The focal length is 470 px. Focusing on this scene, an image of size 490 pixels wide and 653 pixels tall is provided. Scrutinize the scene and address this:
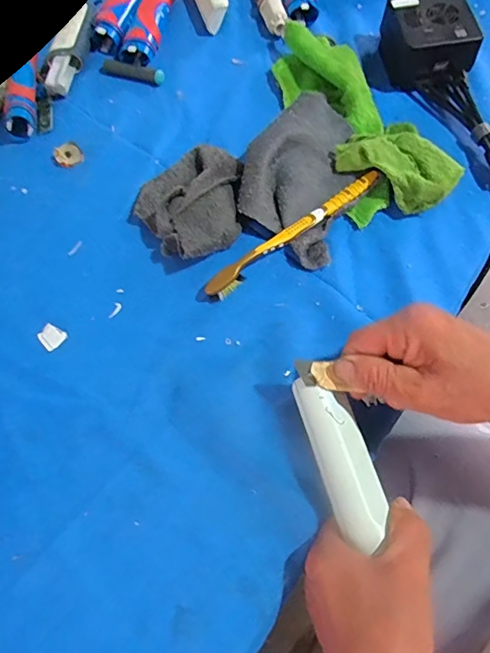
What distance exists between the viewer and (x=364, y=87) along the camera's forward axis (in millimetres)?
440

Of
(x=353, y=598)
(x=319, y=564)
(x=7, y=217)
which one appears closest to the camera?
(x=353, y=598)

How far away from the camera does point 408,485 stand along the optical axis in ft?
1.349

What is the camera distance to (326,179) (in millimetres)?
420

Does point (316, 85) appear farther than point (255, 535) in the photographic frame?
Yes

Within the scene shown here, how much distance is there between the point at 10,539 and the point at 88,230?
0.841ft

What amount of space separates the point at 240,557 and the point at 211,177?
11.80 inches

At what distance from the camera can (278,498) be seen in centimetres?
32.7

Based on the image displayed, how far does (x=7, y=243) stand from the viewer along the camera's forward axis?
0.424m

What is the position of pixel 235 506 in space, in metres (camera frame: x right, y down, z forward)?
(-0.007, 0.127, 0.329)

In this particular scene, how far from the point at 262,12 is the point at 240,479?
1.575 feet

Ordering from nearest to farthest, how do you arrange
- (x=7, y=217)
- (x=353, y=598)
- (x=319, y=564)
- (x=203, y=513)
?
(x=353, y=598) → (x=319, y=564) → (x=203, y=513) → (x=7, y=217)

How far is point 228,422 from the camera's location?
34.4 centimetres

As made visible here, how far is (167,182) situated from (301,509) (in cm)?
30.1

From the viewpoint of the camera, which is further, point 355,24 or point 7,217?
point 355,24

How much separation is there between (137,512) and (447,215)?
349 mm

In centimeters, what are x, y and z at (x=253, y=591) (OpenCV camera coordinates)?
(0.6, 17.6, 31.0)

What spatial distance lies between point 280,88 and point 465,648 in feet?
1.684

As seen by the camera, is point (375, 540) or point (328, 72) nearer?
point (375, 540)

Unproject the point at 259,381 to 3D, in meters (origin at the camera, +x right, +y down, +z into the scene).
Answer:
(0.011, 0.042, 0.359)

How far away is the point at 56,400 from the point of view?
1.200 ft

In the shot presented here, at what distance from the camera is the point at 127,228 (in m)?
0.423

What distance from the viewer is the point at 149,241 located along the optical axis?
0.417 metres
